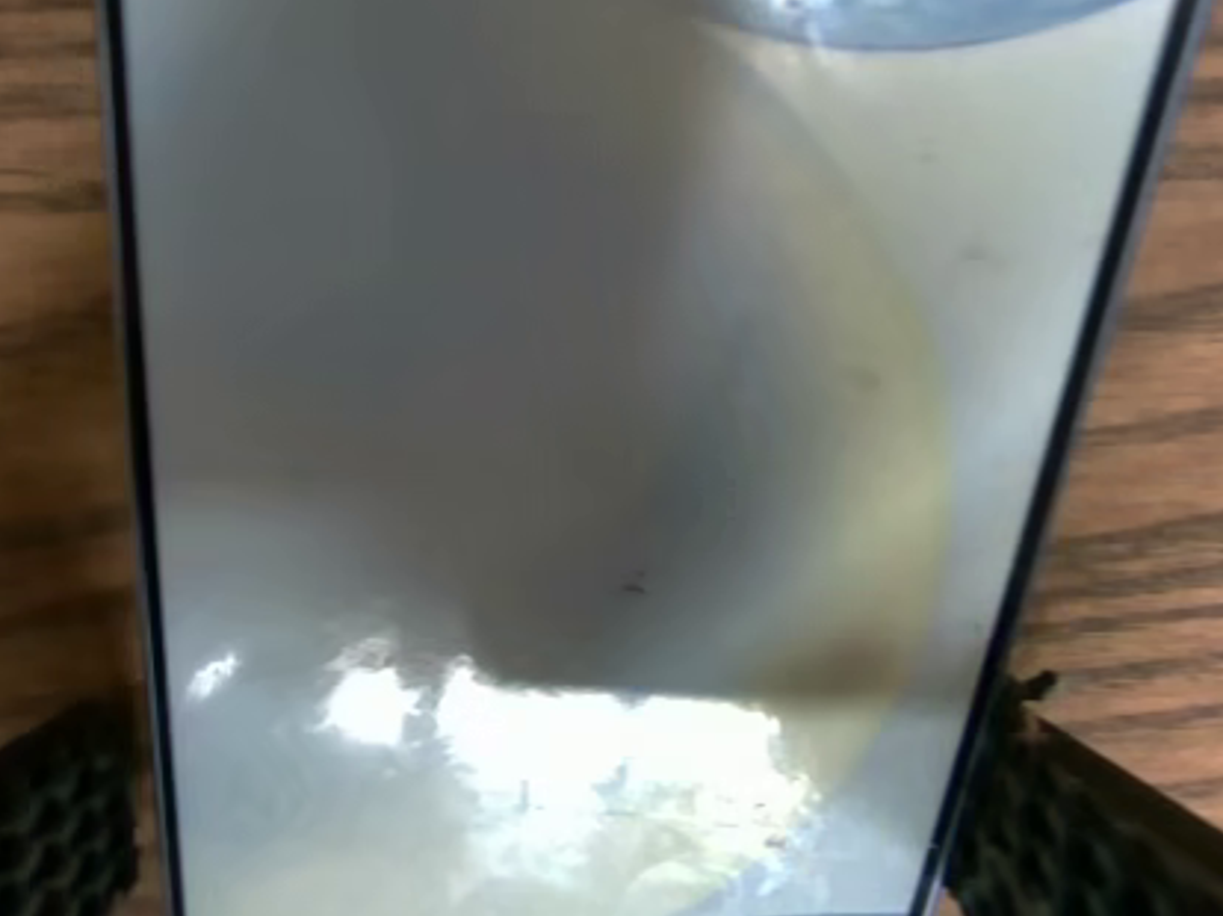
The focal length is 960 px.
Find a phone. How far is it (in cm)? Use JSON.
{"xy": [630, 175], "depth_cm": 7.0}
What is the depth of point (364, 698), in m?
0.09
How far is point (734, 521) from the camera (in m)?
0.08
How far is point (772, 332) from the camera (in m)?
0.07
